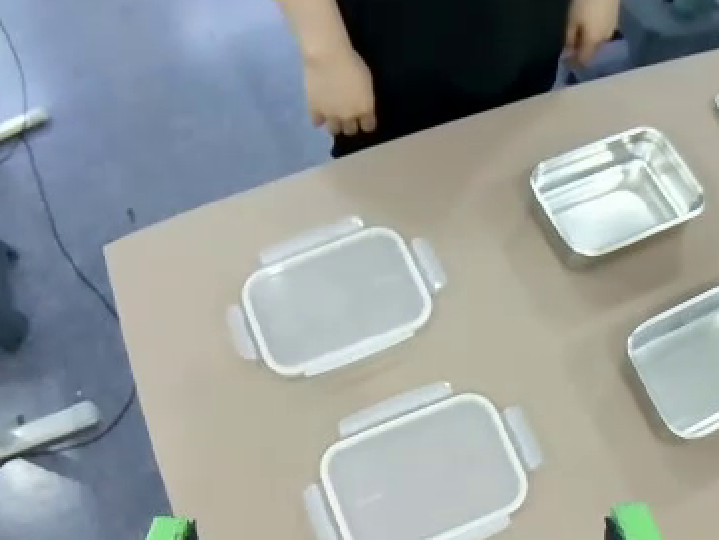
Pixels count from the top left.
estimated depth of the point at (x=614, y=199) ... 81.9cm
distant one of the point at (x=634, y=463), the point at (x=410, y=267) ... the point at (x=410, y=267)
depth to the point at (x=614, y=179) ... 82.5cm
sensor-to-point at (x=668, y=459) distance ... 67.2cm
depth reading for the point at (x=231, y=233) ... 82.1cm
the point at (x=513, y=346) to the point at (x=614, y=199) straight line ... 23.2cm
the point at (x=513, y=346) depth ... 73.9cm
